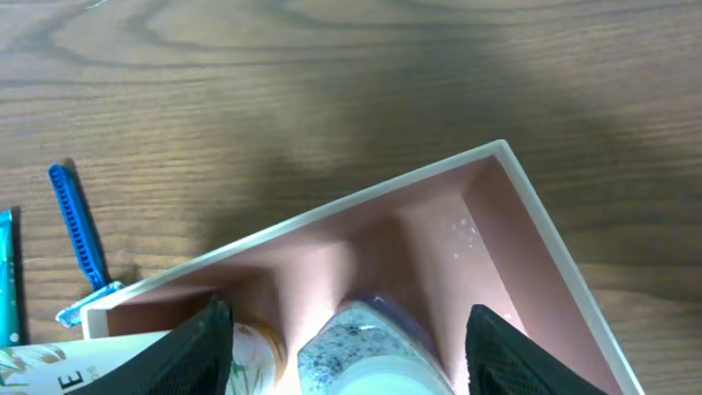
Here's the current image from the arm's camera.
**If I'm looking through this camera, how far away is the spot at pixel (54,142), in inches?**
It's roughly 11.0 inches from the lens.

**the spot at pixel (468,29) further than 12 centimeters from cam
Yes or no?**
yes

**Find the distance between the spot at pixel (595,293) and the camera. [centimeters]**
The spot at pixel (595,293) sits about 22.0 centimeters away.

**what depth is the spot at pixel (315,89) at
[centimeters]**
It's roughly 26.8 centimeters from the lens.

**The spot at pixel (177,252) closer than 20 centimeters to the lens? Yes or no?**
no

